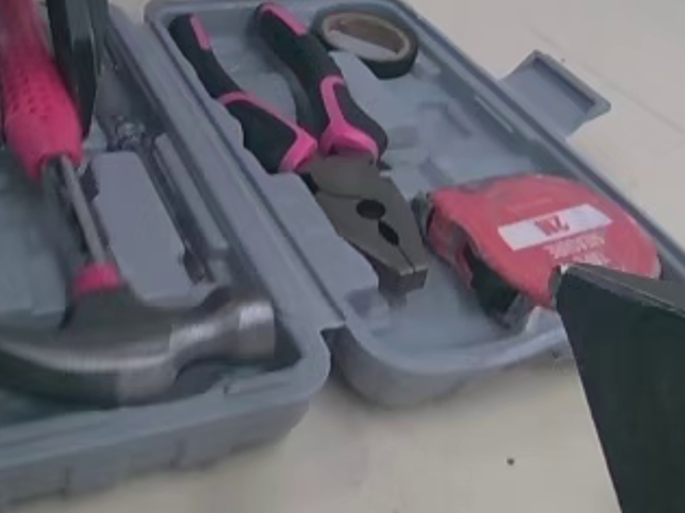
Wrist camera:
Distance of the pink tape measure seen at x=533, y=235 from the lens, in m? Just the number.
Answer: 0.266
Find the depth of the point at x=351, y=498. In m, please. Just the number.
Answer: 0.207
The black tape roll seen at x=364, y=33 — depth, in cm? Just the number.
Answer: 36.3
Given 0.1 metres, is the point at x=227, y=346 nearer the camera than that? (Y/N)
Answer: N
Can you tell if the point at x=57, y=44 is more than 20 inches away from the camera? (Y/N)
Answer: N
